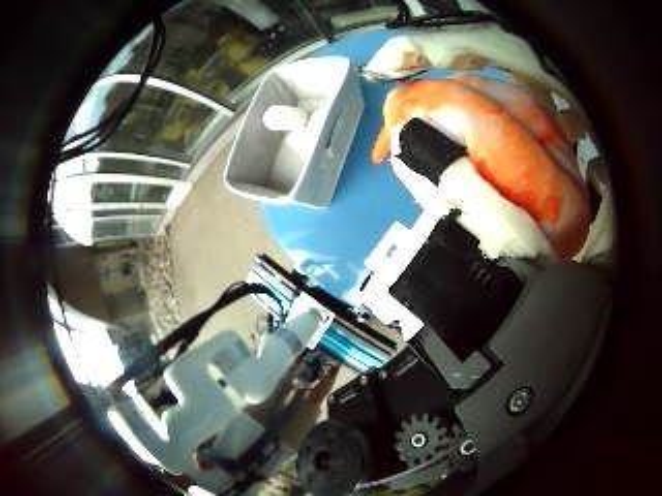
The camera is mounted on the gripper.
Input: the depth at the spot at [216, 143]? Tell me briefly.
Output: That's 148 centimeters.
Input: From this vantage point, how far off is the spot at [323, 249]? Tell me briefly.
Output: Its depth is about 42 centimeters.
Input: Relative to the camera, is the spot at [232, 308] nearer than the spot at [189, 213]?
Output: Yep
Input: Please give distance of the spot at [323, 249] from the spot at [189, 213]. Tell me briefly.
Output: Roughly 299 centimeters in a straight line.
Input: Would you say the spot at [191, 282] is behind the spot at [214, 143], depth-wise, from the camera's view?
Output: Yep
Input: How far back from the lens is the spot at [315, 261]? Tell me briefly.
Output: Around 43 centimeters.
